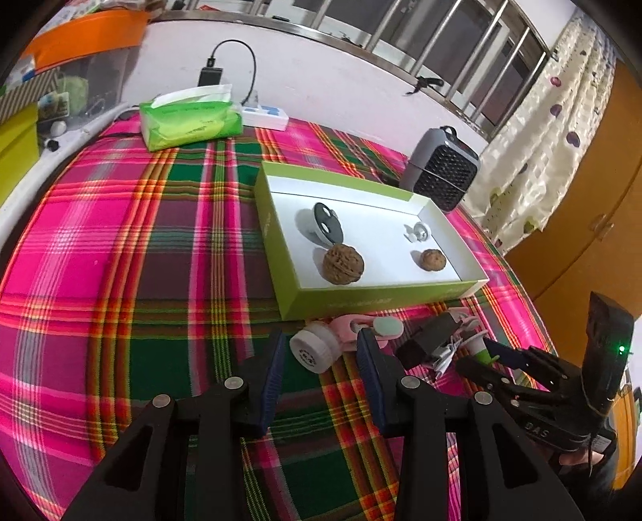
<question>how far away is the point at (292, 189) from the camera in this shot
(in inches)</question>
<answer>I'd say 9.5 inches.</answer>
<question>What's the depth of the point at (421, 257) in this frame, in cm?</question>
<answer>It's about 25.3 centimeters away.</answer>
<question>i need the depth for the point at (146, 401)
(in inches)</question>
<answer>Estimated at 3.6 inches.</answer>
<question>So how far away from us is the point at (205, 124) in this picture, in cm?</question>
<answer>Estimated at 24.6 centimeters.</answer>
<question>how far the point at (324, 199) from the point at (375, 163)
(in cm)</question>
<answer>I get 24.8 centimeters.</answer>
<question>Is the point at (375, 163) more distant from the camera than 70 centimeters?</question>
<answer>no</answer>
